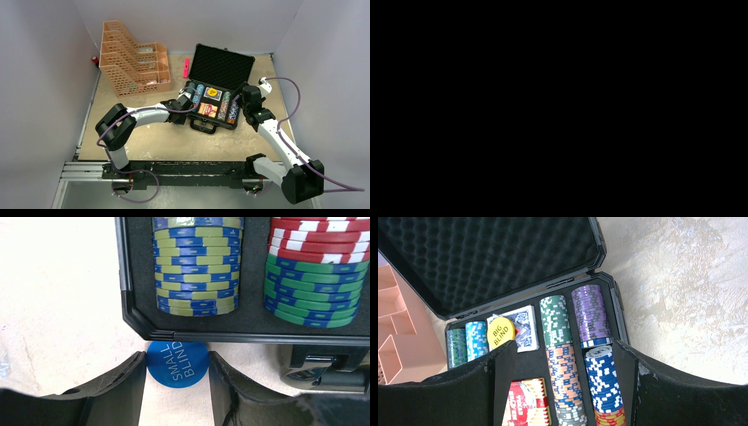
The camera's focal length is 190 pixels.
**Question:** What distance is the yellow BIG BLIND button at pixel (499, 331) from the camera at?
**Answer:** roughly 27.9 cm

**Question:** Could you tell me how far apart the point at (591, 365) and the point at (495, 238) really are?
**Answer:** roughly 22.2 cm

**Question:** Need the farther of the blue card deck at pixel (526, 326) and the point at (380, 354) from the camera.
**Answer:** the point at (380, 354)

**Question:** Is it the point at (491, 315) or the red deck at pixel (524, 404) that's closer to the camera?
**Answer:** the red deck at pixel (524, 404)

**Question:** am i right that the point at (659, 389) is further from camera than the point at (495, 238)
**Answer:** no

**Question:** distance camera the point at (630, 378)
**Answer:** roughly 11.0 cm

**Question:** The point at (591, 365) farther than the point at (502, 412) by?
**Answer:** roughly 11.1 cm

